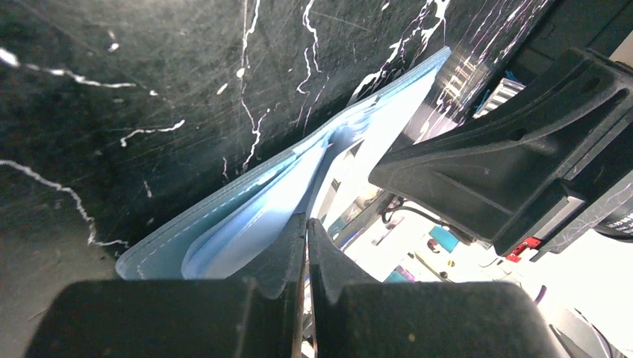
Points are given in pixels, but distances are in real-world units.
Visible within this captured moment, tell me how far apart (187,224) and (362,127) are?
7.2 cm

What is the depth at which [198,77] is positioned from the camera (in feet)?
0.206

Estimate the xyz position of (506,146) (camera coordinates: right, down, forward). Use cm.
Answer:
(9.7, -1.8, 15.9)

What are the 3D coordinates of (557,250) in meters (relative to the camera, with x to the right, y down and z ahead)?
(0.128, 0.036, 0.165)

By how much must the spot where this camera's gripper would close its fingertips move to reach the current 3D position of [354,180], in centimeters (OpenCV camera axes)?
(2.7, -1.8, 3.2)

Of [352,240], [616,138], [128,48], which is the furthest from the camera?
[352,240]

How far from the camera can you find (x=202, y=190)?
0.092 meters

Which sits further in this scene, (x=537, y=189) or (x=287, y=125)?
(x=537, y=189)

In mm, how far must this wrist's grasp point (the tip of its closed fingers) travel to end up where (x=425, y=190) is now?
85

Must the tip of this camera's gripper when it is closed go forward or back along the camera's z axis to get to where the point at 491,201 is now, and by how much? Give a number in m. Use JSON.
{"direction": "forward", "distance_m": 0.025}

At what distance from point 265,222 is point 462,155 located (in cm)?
11.7

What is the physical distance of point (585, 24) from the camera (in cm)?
36.0

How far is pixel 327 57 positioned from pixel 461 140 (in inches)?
4.46

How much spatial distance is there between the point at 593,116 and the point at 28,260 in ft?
0.659

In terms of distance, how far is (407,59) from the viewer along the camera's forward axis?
5.53 inches

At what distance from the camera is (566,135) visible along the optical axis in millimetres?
149

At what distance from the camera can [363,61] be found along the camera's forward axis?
0.365 ft

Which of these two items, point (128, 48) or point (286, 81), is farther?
point (286, 81)

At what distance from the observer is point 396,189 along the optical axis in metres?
0.198

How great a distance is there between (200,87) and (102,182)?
27 mm

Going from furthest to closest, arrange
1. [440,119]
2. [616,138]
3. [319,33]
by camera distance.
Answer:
[440,119] > [616,138] > [319,33]

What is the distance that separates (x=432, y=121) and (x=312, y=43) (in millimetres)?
250

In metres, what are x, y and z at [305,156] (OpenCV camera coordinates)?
(-0.002, -0.009, 0.111)

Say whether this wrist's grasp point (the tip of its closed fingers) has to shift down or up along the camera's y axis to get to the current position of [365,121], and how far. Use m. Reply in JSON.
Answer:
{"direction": "up", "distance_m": 0.040}

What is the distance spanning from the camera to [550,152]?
15.4cm

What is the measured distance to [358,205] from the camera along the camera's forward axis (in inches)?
12.05

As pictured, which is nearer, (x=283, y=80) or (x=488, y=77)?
(x=283, y=80)
